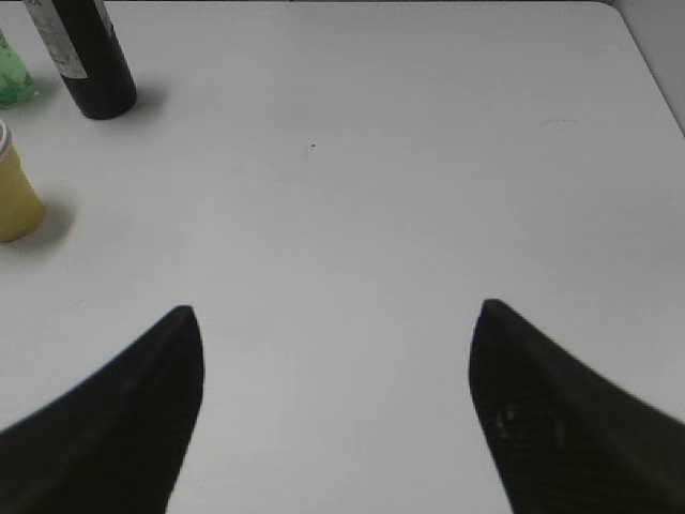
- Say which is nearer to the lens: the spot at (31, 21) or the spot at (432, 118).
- The spot at (432, 118).
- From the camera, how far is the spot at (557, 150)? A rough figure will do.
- Roughly 47 centimetres.
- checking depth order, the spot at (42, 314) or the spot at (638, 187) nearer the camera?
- The spot at (42, 314).
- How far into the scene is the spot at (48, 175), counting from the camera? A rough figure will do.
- Roughly 47 centimetres.
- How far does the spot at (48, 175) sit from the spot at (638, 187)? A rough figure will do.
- Roughly 51 centimetres.
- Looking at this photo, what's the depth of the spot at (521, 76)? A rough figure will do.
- Roughly 54 centimetres.
